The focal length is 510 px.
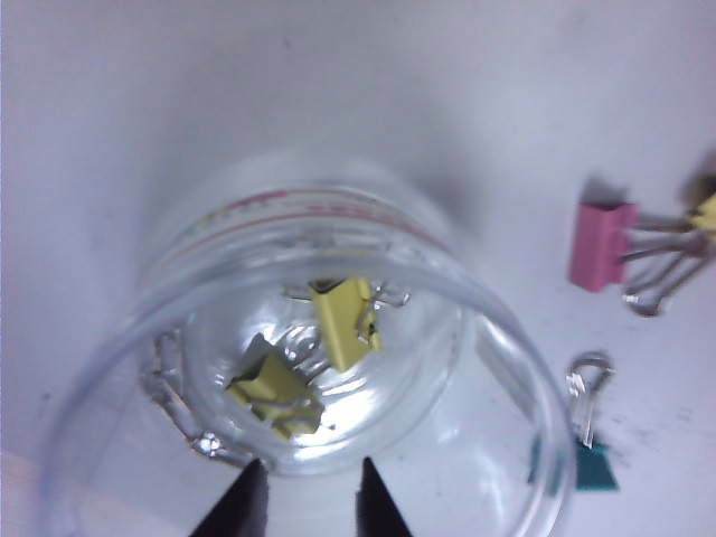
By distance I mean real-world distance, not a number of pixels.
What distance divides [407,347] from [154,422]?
0.268 feet

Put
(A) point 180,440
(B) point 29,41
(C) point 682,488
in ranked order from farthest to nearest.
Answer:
(C) point 682,488, (A) point 180,440, (B) point 29,41

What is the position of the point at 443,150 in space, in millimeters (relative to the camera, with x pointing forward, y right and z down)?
(143, 22, -33)

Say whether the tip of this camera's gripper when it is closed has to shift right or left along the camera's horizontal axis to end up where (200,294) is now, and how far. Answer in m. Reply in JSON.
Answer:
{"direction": "left", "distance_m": 0.037}

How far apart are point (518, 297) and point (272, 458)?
96mm

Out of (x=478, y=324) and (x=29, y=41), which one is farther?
(x=478, y=324)

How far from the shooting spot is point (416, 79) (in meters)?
0.14

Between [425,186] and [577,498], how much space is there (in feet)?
0.46

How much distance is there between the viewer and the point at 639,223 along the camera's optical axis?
16.0cm

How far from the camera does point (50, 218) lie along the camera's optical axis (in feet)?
0.44

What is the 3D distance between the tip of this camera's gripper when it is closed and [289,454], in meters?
0.08

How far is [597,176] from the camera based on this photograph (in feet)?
0.50

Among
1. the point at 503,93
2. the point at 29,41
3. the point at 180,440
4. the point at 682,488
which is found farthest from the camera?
the point at 682,488

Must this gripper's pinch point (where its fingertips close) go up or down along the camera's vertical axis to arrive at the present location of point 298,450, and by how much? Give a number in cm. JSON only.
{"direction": "down", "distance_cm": 2.4}

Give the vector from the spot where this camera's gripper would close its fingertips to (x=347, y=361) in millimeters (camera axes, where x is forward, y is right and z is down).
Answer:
(49, 4, -10)

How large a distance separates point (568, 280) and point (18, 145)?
159mm

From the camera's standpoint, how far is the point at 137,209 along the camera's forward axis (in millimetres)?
136

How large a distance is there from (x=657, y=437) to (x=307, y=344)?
13.9cm

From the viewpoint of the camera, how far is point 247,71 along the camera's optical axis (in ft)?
0.42

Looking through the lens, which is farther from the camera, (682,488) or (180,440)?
(682,488)

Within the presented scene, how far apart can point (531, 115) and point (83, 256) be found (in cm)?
12.9

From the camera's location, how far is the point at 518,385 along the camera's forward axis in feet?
0.57

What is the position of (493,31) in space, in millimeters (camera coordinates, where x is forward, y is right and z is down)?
(136, 34, -62)

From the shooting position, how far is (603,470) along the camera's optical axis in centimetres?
17.8

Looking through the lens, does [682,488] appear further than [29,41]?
Yes

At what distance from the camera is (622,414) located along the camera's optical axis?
0.18 metres

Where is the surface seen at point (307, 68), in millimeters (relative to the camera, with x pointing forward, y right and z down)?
(131, -15, -51)
